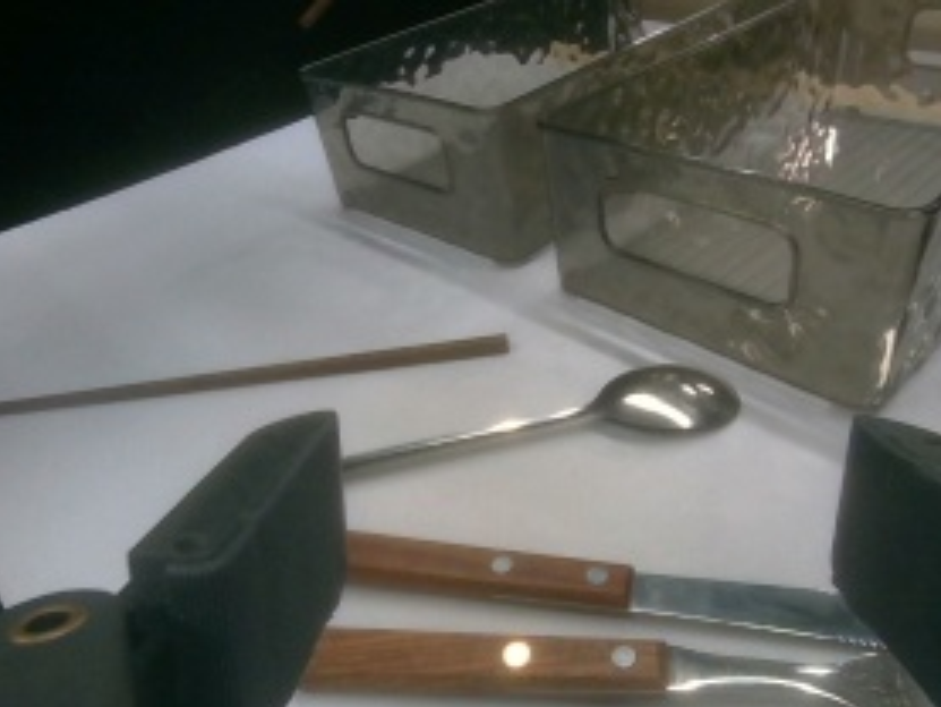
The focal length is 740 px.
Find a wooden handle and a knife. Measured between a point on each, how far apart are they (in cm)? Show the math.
Wooden handle: pixel (365, 657), depth ≈ 19.3 cm
Knife: pixel (399, 562), depth ≈ 21.7 cm
Difference in the image plane ≈ 2.0 cm
Depth difference = 21.7 − 19.3 = 2.4 cm
Total distance = √(difference in the image plane² + depth difference²) = √(2.0² + 2.4²) = 3.1 cm
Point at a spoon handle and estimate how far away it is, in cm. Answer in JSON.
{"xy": [511, 429], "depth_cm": 26.8}
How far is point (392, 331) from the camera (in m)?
0.33
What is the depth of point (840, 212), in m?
0.22
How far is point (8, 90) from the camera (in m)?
0.95
